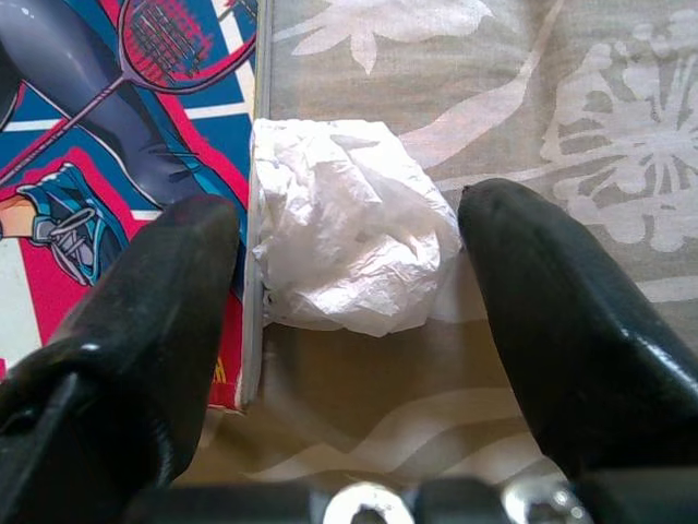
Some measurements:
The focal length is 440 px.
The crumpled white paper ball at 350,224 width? About 1.8 in across.
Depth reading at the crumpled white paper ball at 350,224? About 3.5 in from the camera.
